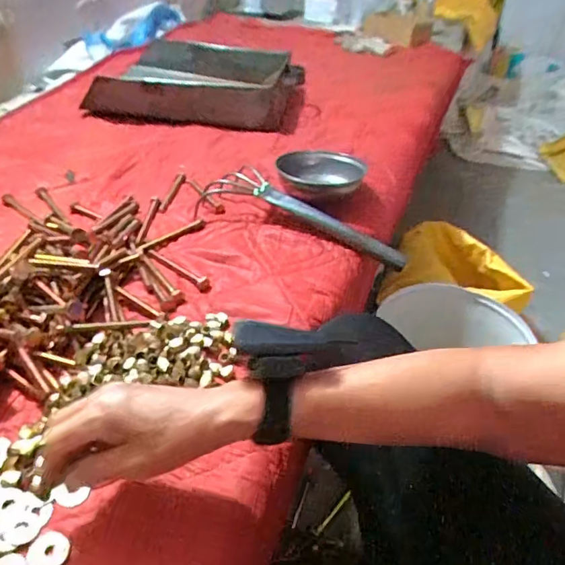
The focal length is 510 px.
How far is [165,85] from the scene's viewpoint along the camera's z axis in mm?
1008

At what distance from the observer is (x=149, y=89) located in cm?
100.2

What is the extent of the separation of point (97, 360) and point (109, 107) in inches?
25.89

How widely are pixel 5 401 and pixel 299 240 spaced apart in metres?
0.40

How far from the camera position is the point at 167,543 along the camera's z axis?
1.260ft

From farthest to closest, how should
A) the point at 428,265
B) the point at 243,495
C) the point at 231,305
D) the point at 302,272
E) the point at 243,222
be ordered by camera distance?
the point at 428,265
the point at 243,222
the point at 302,272
the point at 231,305
the point at 243,495

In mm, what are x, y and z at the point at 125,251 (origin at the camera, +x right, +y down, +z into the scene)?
(-190, -38, 614)

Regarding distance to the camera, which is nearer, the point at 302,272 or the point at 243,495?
the point at 243,495

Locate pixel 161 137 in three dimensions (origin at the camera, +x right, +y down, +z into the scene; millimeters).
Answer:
(-219, -262, 915)

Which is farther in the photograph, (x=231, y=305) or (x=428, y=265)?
(x=428, y=265)

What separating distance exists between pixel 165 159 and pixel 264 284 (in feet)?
1.25

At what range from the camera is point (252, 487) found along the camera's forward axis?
0.42m

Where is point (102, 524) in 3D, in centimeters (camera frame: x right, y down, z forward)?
(-13.8, 18.6, 39.0)

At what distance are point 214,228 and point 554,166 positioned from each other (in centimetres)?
212.0

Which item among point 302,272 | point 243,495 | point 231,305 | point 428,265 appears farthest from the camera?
point 428,265

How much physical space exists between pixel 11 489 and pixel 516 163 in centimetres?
243.8

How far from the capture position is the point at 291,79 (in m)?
1.08

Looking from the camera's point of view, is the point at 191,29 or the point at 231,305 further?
the point at 191,29

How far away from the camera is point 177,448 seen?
1.133 feet

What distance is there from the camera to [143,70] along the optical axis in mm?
1245

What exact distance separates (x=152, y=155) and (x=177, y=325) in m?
0.45

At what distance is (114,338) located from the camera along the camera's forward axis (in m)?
0.51

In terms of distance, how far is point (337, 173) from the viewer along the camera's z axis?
0.83 meters
